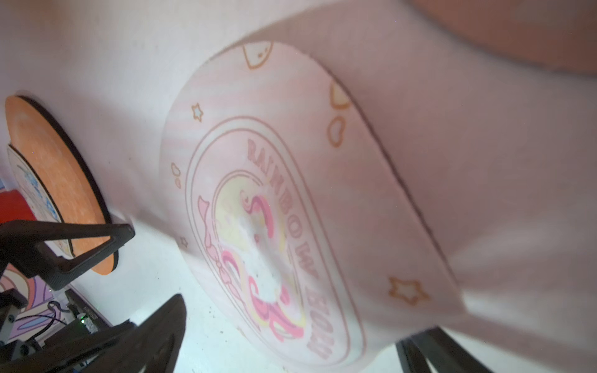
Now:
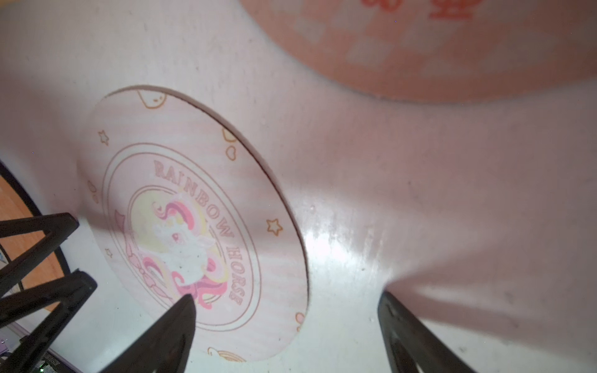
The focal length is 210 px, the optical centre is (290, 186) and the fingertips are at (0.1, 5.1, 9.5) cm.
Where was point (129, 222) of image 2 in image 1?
[213, 210]
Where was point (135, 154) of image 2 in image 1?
[230, 131]
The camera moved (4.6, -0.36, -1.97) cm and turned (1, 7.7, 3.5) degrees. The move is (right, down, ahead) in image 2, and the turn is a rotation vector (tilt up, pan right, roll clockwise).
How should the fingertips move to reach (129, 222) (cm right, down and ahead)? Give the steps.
Same point in image 1: (213, 210)
Lens distortion: small
Without the rotation = (213, 210) rotated by (-1, -7.7, -3.5) degrees = (181, 221)
Parallax in x = 181 − 129 = 52 px
Pixels from centre = 181 − 290 = -109 px
Depth = (focal length × move right − pixels from centre × move ahead) ÷ parallax = (210 × 4.6 − (-109) × (-1.97)) ÷ 52 = (966 − 214.73) ÷ 52 = 751.27 ÷ 52 = 14.4 cm
Right of the camera ≈ -11.1 cm
Down from the camera ≈ 2.3 cm
Offset = (right, down, depth) − fingertips = (-11.1, 2.3, 14.4) − (0.1, 5.1, 9.5) = (-11.2, -2.8, 4.9) cm
Between the fingers? no
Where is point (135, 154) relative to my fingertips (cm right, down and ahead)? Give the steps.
Same point in image 1: (230, 131)
Lens distortion: small
Without the rotation = (230, 131) rotated by (-1, -7.7, -3.5) degrees = (195, 137)
Parallax in x = 195 − 135 = 60 px
Pixels from centre = 195 − 290 = -95 px
Depth = (focal length × move right − pixels from centre × move ahead) ÷ parallax = (210 × 4.6 − (-95) × (-1.97)) ÷ 60 = (966 − 187.15) ÷ 60 = 778.85 ÷ 60 = 13.0 cm
Right of the camera ≈ -9.6 cm
Down from the camera ≈ -1.8 cm
Offset = (right, down, depth) − fingertips = (-9.6, -1.8, 13.0) − (0.1, 5.1, 9.5) = (-9.7, -6.9, 3.5) cm
Between the fingers? no
